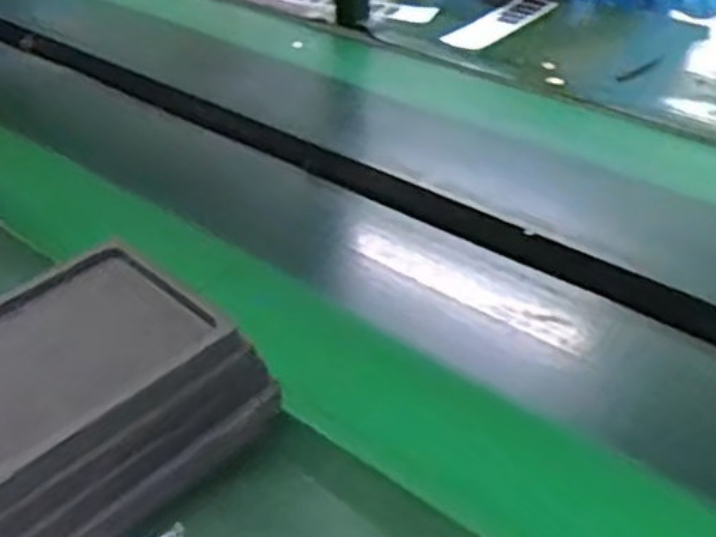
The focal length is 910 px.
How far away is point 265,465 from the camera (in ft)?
2.146

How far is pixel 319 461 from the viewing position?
65.6cm

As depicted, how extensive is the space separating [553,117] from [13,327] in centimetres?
81.3

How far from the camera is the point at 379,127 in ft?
4.204

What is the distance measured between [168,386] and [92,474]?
0.074 meters

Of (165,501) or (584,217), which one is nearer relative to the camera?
(165,501)

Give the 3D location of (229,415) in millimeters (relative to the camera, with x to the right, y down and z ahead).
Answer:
(-92, 104, 648)

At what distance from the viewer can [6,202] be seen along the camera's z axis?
0.967m

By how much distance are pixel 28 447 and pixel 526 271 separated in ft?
1.700

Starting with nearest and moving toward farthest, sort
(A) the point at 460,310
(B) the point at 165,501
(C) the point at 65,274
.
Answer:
(B) the point at 165,501 → (C) the point at 65,274 → (A) the point at 460,310

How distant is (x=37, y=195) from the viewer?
3.196 ft

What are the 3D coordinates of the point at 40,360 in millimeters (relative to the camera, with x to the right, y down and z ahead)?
(-227, 66, 636)

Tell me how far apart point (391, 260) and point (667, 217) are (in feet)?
1.947

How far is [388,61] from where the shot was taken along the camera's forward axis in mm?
1306

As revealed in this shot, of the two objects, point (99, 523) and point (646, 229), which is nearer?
point (99, 523)

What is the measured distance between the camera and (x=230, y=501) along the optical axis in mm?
636

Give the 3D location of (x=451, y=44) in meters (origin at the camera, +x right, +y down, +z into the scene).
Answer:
(0.140, -0.336, 1.361)

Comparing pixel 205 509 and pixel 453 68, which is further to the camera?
pixel 453 68

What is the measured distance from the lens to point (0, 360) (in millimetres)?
635

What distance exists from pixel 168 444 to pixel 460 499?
12.65 inches

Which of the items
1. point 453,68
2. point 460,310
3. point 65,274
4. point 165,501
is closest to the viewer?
point 165,501

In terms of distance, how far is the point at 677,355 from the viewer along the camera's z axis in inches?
33.76

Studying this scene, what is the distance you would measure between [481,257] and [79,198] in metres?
0.436
